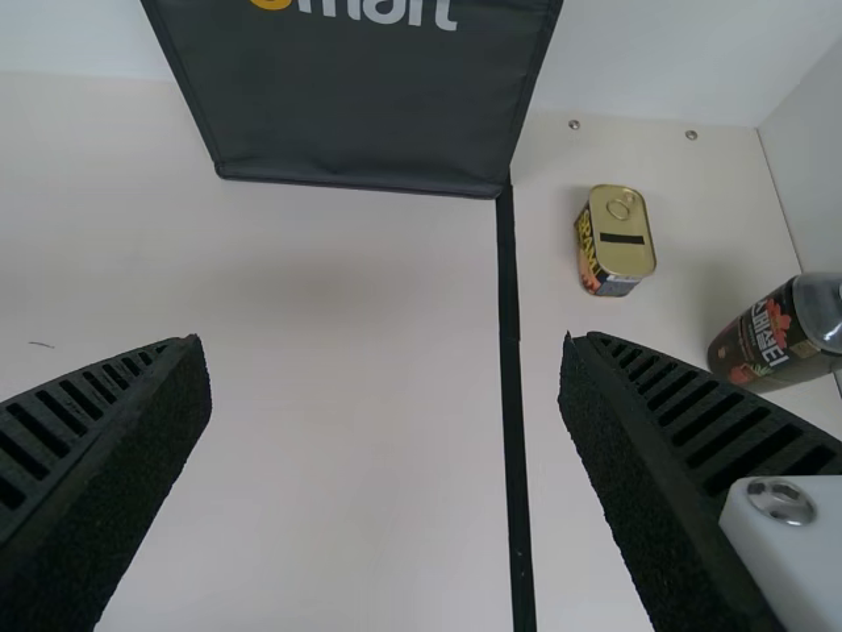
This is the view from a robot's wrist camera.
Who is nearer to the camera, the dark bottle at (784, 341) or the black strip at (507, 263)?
The dark bottle

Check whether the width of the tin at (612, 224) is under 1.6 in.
No

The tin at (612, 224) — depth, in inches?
19 in

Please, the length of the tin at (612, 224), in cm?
11 cm

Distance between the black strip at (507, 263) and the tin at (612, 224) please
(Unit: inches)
4 in

